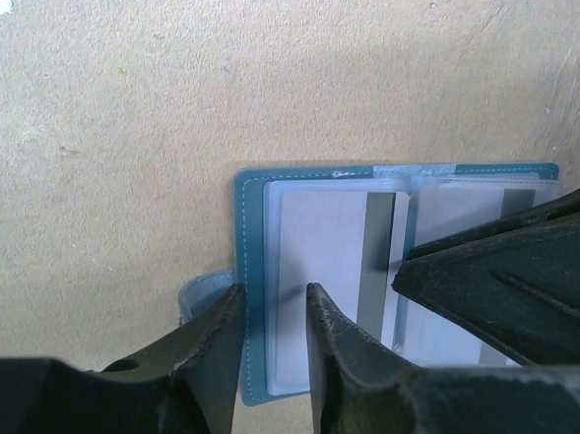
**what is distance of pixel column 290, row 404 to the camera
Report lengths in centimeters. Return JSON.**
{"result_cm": 17.9}

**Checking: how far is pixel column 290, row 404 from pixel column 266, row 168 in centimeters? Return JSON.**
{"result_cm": 11.3}

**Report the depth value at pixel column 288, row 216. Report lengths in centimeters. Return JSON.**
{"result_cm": 14.8}

